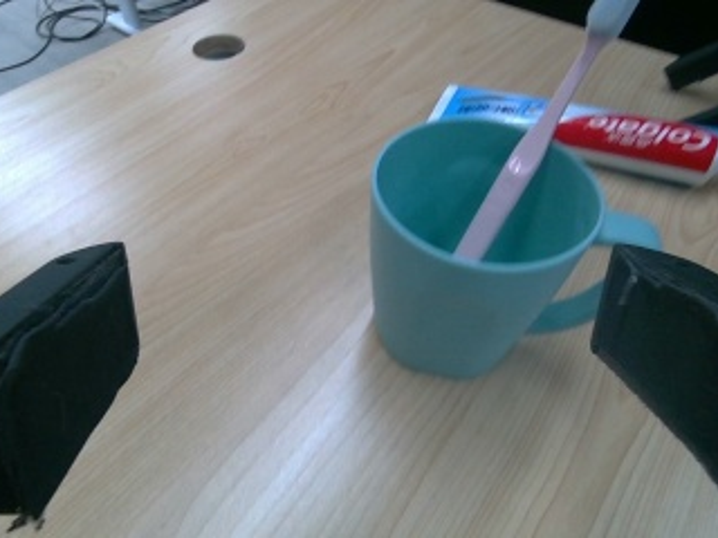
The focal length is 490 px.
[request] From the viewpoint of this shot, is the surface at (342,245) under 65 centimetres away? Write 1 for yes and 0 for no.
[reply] 1
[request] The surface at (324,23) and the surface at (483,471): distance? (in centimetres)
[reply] 43.7
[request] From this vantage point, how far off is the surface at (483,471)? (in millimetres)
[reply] 220
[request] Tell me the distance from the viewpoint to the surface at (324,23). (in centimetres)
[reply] 48.4
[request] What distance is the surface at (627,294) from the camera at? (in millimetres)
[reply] 78
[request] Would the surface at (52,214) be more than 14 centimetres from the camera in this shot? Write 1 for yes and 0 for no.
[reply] 1
